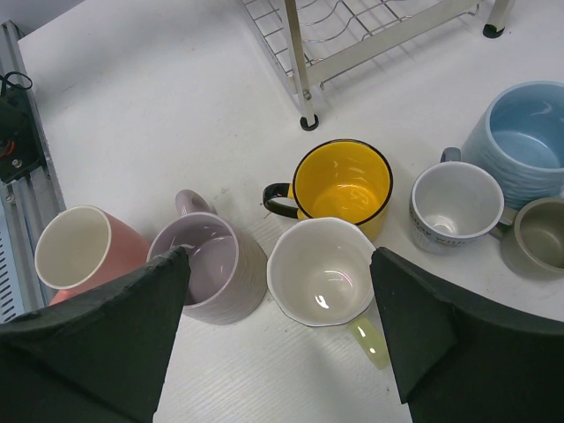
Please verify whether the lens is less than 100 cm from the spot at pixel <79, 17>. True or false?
true
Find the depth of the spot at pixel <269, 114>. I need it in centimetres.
It's roughly 45.8 cm from the lens.
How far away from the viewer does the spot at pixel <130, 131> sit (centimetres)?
The camera is 50.0 cm from the spot at pixel <130, 131>.
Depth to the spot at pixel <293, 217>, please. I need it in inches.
Roughly 14.6 in from the viewpoint.
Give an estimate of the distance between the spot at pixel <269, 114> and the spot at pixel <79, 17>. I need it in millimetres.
Roughly 477 mm in a straight line.
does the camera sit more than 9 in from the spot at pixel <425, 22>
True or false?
true
